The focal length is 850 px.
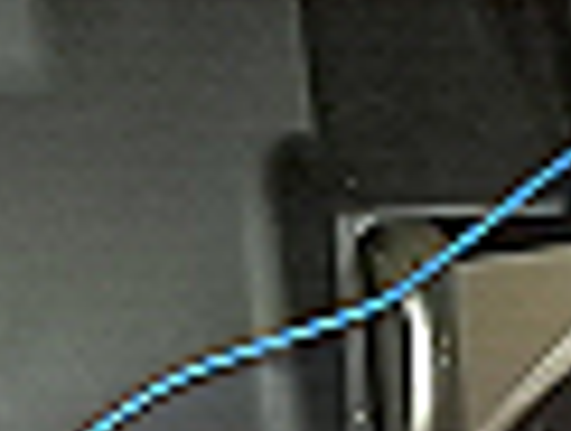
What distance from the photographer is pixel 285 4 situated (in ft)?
1.542

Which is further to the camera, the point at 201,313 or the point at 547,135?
the point at 547,135

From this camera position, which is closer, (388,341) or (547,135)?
(388,341)

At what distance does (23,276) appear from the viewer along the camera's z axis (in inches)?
16.12

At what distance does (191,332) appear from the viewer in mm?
413

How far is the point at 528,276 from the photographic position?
30.0cm

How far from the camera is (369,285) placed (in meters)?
0.389

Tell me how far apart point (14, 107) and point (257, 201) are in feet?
0.398

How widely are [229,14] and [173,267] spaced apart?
0.140 meters

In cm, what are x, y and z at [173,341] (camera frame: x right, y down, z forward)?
(-4.9, 5.8, 41.0)

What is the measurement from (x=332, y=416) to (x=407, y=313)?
0.077m

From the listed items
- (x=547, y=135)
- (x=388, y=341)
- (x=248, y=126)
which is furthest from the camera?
(x=547, y=135)

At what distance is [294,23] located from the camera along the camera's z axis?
0.469 metres

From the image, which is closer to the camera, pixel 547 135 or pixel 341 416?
pixel 341 416

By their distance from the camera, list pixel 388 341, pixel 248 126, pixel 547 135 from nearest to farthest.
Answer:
pixel 388 341 → pixel 248 126 → pixel 547 135

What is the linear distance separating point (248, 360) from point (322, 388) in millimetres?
37

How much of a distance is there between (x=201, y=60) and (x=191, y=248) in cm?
10.0

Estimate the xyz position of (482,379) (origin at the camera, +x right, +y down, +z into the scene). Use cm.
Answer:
(7.6, 6.3, 32.3)

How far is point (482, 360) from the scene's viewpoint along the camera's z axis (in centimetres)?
32.3

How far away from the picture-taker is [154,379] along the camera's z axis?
404 mm

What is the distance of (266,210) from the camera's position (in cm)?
43.5

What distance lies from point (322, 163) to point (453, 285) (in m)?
0.134

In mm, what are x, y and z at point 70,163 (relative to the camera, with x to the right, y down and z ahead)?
(-99, -25, 426)
